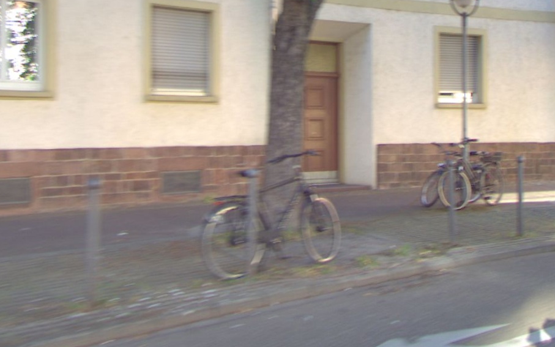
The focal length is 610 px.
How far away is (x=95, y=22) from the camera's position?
32.1 ft

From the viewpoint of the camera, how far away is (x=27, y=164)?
922 cm

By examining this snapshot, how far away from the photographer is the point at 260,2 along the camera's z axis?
1144 centimetres

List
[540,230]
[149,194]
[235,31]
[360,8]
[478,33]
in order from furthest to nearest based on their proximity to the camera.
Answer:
[478,33]
[360,8]
[235,31]
[149,194]
[540,230]

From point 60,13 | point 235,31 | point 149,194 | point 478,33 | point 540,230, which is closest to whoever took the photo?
point 540,230

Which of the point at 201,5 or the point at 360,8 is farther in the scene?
the point at 360,8

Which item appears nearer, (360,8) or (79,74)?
(79,74)

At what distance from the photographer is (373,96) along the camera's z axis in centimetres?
1293

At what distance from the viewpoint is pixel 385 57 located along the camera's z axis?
1295 cm

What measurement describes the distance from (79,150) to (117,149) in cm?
64

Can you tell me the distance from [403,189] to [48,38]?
294 inches

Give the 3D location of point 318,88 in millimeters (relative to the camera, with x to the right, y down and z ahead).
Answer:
(888, -1780, 13124)

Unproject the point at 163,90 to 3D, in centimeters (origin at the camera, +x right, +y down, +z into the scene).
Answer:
(-205, -143, 1075)

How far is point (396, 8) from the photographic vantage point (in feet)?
42.8

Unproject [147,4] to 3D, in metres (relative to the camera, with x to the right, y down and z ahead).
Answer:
(-2.25, -2.81, 10.24)

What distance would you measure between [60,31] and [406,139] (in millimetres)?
7542

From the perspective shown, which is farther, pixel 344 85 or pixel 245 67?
pixel 344 85

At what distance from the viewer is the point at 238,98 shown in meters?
11.4

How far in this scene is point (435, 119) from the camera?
536 inches

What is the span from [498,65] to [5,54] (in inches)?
420

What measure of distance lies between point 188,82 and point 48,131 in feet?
8.87

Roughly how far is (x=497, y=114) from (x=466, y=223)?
6.25m

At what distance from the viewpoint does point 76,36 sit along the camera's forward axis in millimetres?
9618
